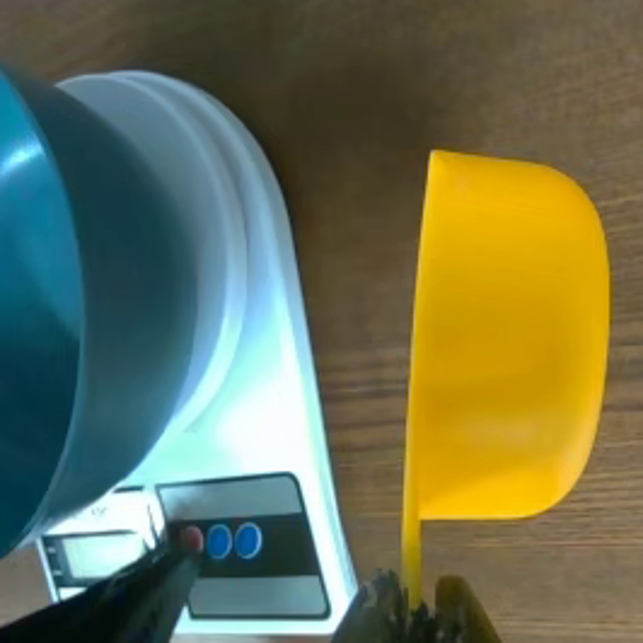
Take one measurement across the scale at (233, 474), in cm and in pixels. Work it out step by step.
Actual size ≈ 21.0 cm
Edges: (198, 90), (198, 632)
Size in the image = 632 - 90 = 542 px
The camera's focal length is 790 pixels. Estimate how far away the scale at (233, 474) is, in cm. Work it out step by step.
Distance = focal length · actual size / size in the image = 790 · 21.0 / 542 = 30.6 cm
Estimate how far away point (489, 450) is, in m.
0.102
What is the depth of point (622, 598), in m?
0.252
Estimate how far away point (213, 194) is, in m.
0.270
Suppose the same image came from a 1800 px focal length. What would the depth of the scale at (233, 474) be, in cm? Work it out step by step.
Distance = focal length · actual size / size in the image = 1800 · 21.0 / 542 = 69.7 cm
